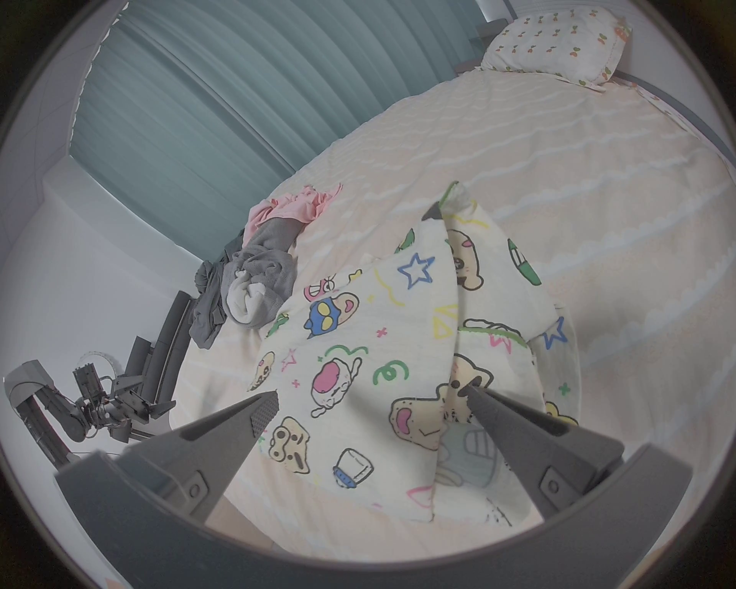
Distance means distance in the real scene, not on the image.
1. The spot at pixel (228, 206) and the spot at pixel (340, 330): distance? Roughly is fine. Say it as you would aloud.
One hundred ninety-nine centimetres
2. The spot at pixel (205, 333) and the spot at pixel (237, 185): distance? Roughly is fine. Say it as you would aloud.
One hundred forty-five centimetres
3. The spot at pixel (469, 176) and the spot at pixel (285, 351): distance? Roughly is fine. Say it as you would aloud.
Thirty centimetres
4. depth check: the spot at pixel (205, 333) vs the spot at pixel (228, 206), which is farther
The spot at pixel (228, 206)
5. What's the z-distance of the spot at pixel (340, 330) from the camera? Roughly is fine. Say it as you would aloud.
Fourteen centimetres
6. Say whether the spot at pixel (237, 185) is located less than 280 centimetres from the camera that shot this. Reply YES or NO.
YES
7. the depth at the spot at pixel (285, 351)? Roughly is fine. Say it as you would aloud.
Seventeen centimetres
